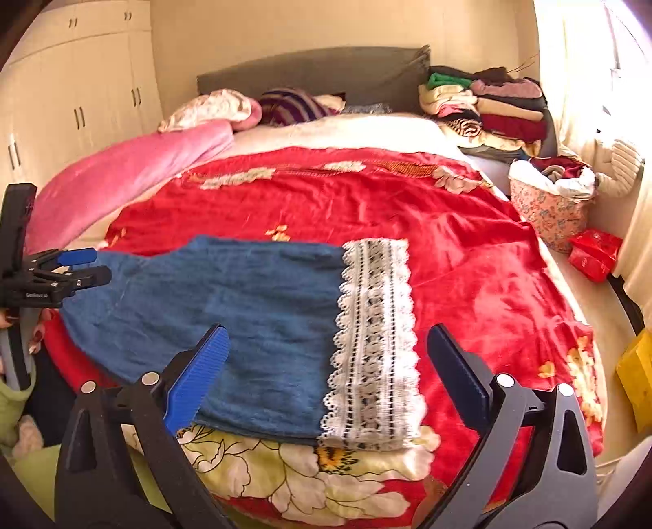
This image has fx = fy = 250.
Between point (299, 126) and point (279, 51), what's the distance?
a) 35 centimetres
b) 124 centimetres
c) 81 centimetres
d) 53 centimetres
b
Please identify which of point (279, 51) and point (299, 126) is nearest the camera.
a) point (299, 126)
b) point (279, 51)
a
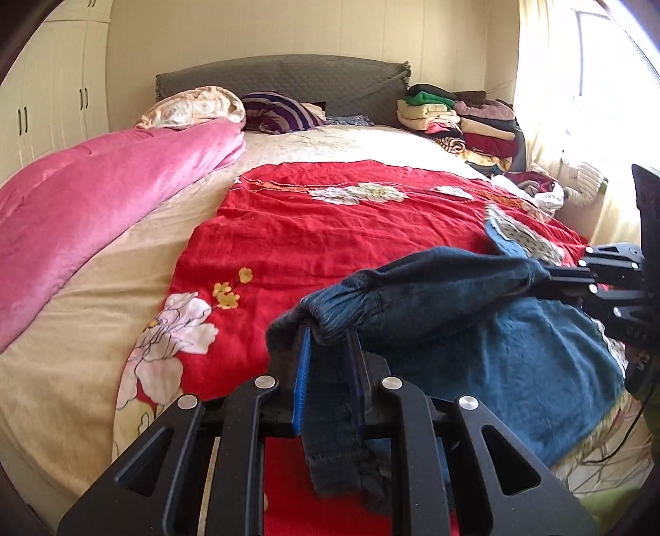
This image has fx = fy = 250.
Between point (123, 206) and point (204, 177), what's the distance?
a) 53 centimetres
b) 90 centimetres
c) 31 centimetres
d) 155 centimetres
c
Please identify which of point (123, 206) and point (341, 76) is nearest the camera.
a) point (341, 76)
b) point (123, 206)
b
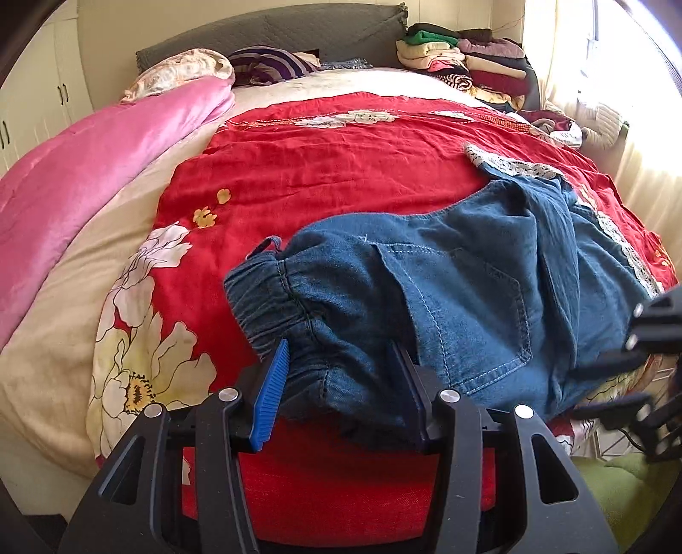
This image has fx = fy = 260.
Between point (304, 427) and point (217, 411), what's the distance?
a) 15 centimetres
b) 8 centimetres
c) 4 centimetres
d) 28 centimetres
b
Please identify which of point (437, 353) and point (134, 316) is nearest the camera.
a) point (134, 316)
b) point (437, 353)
b
